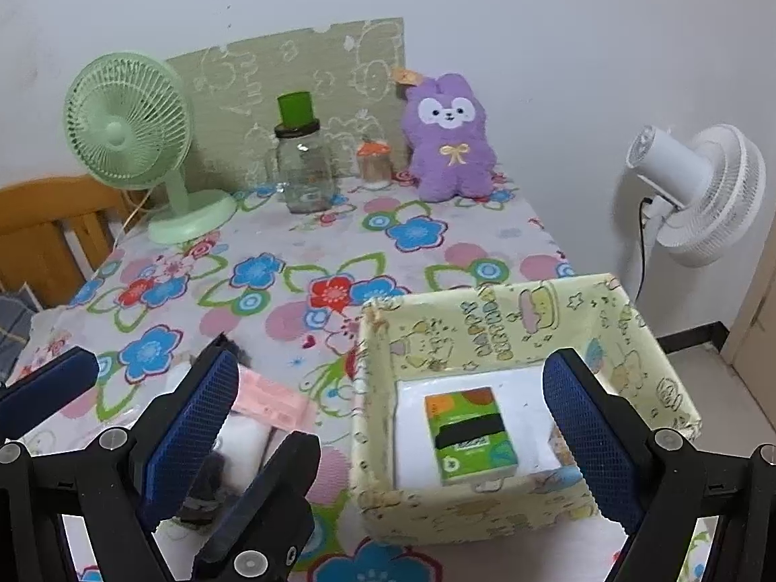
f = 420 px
Does the purple plush seen at (443, 122) surpass 0.18 meters in width?
no
What's the 3D distance the purple plush seen at (443, 122) to the white fan seen at (708, 183)? Answer in a sentence.
Measured point to point, the purple plush seen at (443, 122) and the white fan seen at (708, 183) are 0.499 meters apart.
Farther one, the green packet seen at (473, 447) or the purple plush seen at (443, 122)? Answer in a sentence.
Of the green packet seen at (473, 447) and the purple plush seen at (443, 122), the more remote from the camera is the purple plush.
